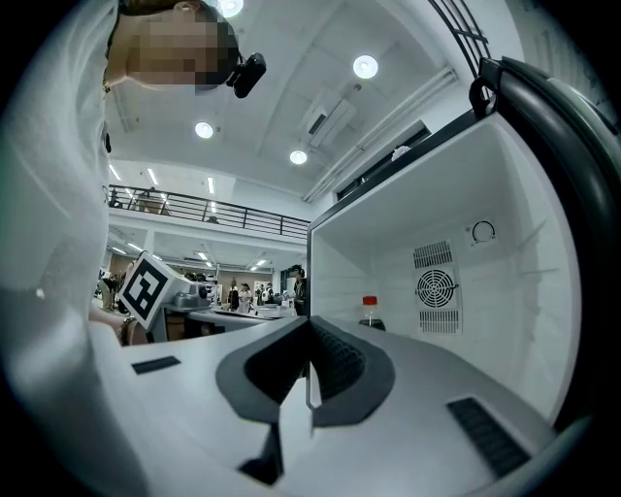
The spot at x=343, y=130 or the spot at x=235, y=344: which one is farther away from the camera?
the spot at x=343, y=130
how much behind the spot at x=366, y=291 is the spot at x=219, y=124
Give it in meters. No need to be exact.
approx. 2.3 metres
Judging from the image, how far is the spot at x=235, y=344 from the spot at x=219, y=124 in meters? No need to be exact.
approx. 4.6 metres
